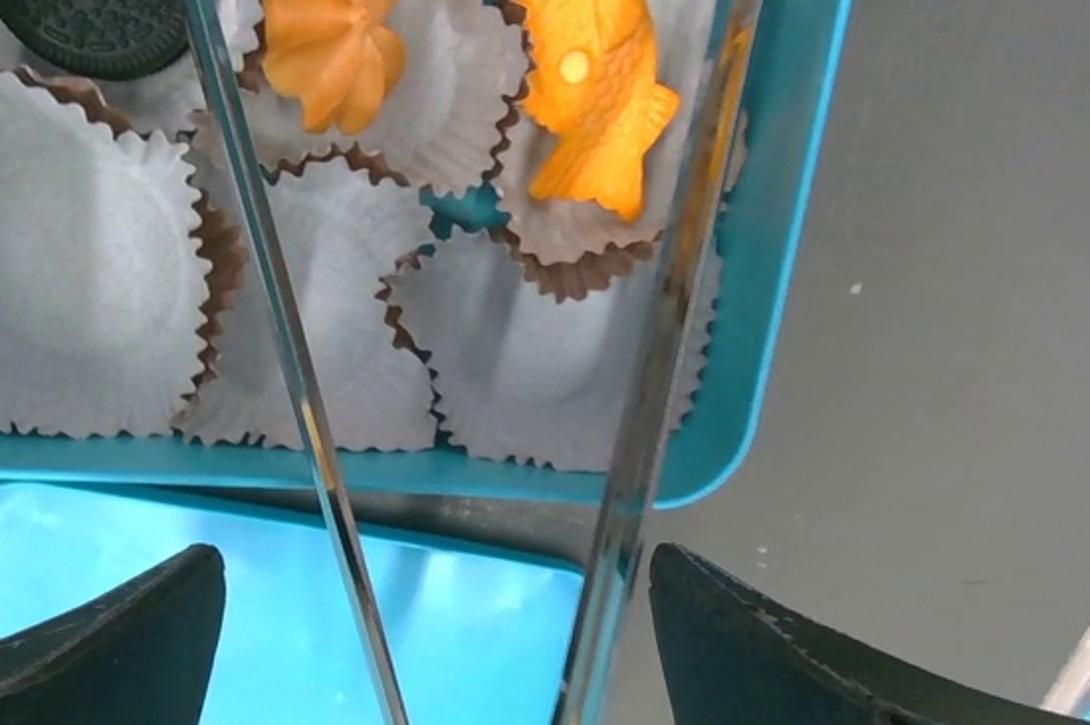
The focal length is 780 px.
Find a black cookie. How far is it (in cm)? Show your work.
Pixel: (96, 24)
Edge pixels: (8, 27), (185, 27)
Span in the image = 185 − 8 = 177 px
Physical span ≈ 3.5 cm
Depth = focal length × physical span / span in the image = 780 × 3.5 / 177 = 15.4 cm
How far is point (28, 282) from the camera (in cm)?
18.2
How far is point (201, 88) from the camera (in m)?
0.161
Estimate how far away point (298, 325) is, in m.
0.176
